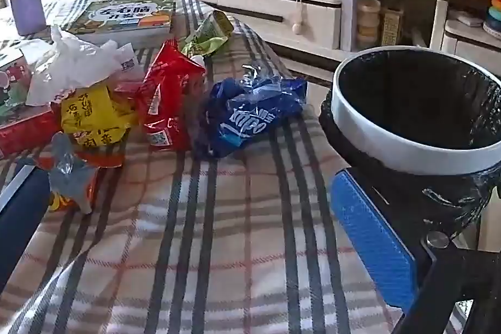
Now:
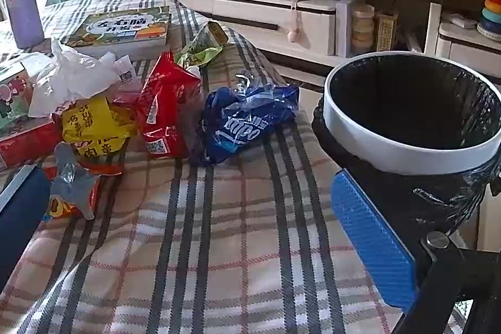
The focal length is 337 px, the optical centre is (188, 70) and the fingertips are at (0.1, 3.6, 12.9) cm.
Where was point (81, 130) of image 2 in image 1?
[80, 120]
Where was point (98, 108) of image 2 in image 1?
[98, 97]
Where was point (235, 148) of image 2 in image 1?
[240, 142]
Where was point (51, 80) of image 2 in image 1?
[50, 68]
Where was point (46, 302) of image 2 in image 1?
[40, 299]
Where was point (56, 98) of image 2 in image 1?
[55, 86]
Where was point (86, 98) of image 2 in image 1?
[85, 86]
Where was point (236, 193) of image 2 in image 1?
[241, 189]
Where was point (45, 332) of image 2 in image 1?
[38, 331]
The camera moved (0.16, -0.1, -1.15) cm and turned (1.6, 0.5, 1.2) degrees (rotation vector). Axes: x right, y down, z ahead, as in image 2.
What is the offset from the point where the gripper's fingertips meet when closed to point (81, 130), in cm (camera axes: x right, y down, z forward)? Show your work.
In image 1: (80, 120)
Lens distortion: small
Without the rotation = (80, 120) rotated by (-1.6, -0.5, -1.2) degrees = (77, 132)
Shift in x = 77 - 81 = -4 px, too small to triangulate
Depth: about 28.4 cm
Right of the camera: about -9.5 cm
Down from the camera: about 5.3 cm
From the fingertips = (right, down, depth) - fingertips = (-9.5, 5.3, 28.4) - (0.1, 3.6, 12.9) = (-9.6, 1.7, 15.5) cm
Between the fingers? no
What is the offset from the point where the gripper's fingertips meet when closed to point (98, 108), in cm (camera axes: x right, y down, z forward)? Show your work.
In image 1: (98, 97)
Lens distortion: small
Without the rotation = (98, 97) rotated by (-1.6, -0.5, -1.2) degrees = (95, 108)
Shift in x = 95 - 98 = -3 px, too small to triangulate
Depth: about 29.0 cm
Right of the camera: about -8.0 cm
Down from the camera: about 3.4 cm
From the fingertips = (right, down, depth) - fingertips = (-8.0, 3.4, 29.0) - (0.1, 3.6, 12.9) = (-8.1, -0.2, 16.1) cm
Between the fingers? no
